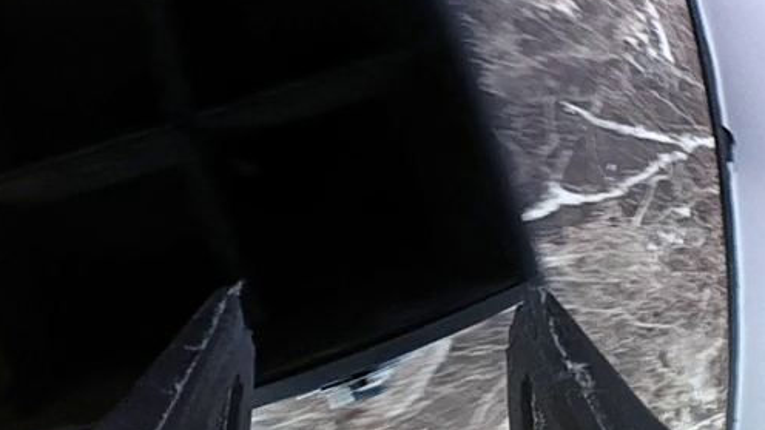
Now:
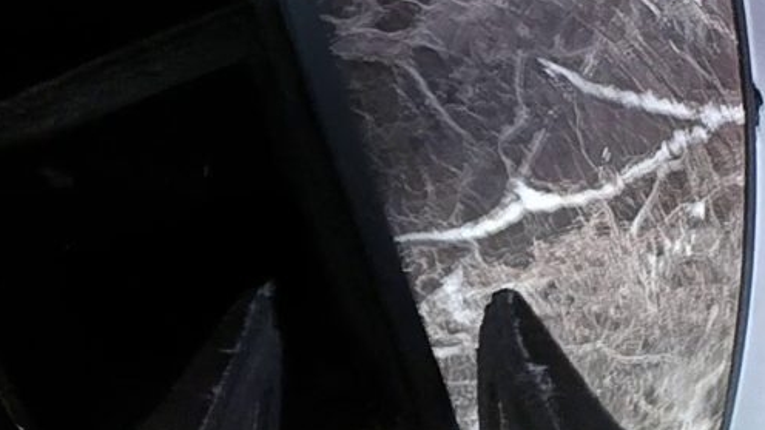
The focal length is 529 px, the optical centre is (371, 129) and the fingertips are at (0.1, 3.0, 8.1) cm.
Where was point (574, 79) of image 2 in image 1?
[587, 115]
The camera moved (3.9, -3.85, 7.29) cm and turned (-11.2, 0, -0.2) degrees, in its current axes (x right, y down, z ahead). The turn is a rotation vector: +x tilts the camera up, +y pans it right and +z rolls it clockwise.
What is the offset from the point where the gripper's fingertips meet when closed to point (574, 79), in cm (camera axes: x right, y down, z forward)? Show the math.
In image 1: (587, 115)
Lens distortion: small
Corrected for the turn = (587, 115) rotated by (11.2, 0, 0.2) degrees = (593, 10)
Shift in y = 10 - 79 = -69 px
Pixels from centre = 10 - 129 = -119 px
Depth = (focal length · move down - pixels from centre · move ahead) / shift = (529 · (-3.85) - (-119) · 7.29) / (-69) = (-2036.65 - (-867.51)) / (-69) = -1169.14 / (-69) = 16.9 cm
Right of the camera ≈ 6.9 cm
Down from the camera ≈ -1.7 cm
From the fingertips = (right, down, depth) - fingertips = (6.9, -1.7, 16.9) - (0.1, 3.0, 8.1) = (6.8, -4.7, 8.8) cm
Between the fingers? no
